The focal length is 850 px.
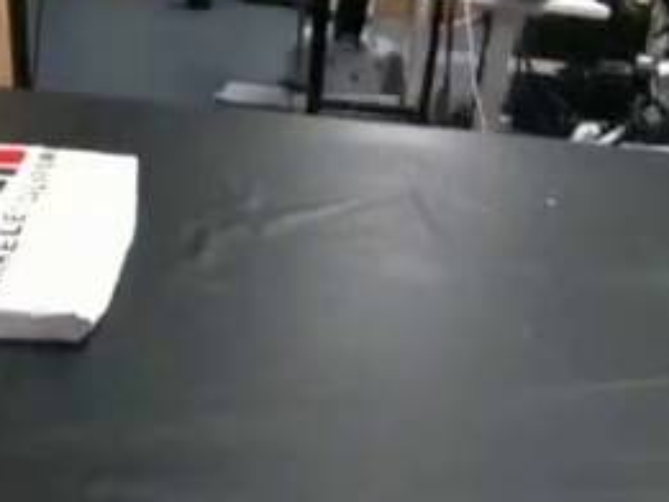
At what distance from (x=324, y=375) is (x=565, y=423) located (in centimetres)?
11.4

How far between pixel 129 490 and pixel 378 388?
13.1cm

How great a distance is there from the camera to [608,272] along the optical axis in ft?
1.786

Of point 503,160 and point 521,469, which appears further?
point 503,160

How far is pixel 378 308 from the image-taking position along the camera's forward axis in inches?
18.33

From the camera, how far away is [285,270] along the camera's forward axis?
1.631 feet

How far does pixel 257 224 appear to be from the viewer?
556 millimetres

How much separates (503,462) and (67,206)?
0.985 feet

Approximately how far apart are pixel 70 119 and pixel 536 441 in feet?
1.642

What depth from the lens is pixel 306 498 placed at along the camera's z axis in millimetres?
321

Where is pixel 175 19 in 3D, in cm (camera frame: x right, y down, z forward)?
(-97.1, -139.9, 528.5)

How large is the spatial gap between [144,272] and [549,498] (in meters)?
0.255

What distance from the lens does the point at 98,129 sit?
0.699 metres

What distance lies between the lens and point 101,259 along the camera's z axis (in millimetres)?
453

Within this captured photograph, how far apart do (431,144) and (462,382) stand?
374 mm

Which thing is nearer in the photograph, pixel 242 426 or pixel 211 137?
pixel 242 426

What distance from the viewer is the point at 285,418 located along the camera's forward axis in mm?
367

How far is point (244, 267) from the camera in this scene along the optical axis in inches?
19.49

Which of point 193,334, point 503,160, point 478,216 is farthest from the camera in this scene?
point 503,160

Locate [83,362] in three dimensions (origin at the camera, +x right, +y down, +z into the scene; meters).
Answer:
(-0.117, 0.052, 0.388)

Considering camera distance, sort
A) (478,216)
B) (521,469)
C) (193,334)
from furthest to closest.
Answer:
(478,216), (193,334), (521,469)

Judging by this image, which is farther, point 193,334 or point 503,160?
point 503,160

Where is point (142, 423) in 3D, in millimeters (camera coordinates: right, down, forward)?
(-82, 74, 352)
